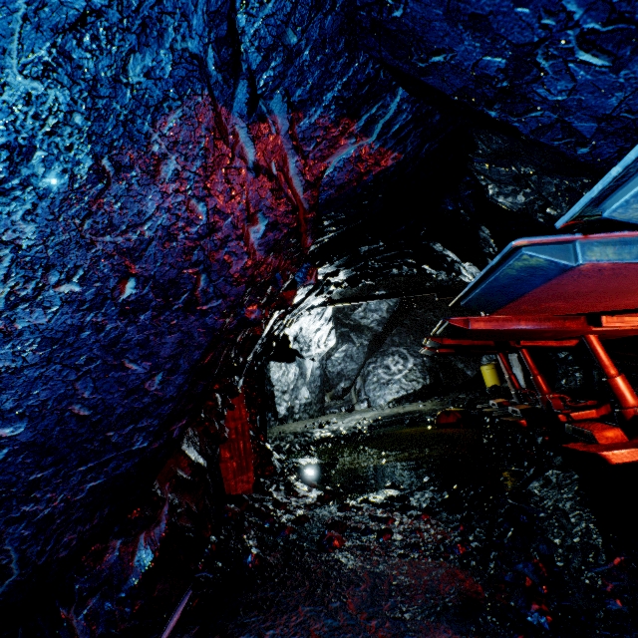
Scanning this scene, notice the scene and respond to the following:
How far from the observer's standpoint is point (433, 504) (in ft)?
13.9

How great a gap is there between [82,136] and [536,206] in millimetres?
3488

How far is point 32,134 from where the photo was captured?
1.10 meters

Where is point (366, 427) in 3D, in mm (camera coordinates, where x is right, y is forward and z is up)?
(1766, 11898, -4034)

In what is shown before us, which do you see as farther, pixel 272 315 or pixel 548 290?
pixel 272 315

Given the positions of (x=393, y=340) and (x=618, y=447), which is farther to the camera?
(x=393, y=340)

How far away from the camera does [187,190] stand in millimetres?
1549

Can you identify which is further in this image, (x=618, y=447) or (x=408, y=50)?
(x=618, y=447)

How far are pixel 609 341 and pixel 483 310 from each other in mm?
5968

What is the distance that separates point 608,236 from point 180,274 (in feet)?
8.22

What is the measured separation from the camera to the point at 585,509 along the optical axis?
298cm

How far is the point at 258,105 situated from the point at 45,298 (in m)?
1.35

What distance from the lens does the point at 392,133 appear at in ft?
6.54

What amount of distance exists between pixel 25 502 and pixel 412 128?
130 inches

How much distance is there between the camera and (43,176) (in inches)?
46.5

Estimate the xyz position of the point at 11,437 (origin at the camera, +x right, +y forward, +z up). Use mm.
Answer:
(-1600, 1659, -614)

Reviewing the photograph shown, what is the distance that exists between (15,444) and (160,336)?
897 mm

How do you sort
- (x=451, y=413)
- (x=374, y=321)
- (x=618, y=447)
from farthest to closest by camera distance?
(x=374, y=321) → (x=451, y=413) → (x=618, y=447)

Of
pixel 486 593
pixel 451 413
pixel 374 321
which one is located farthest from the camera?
pixel 374 321

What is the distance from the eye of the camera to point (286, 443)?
10.5m

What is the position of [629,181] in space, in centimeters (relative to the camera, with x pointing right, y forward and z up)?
(98, 101, 43)

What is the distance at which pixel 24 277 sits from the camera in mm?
1314

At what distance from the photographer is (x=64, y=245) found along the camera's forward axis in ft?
4.39
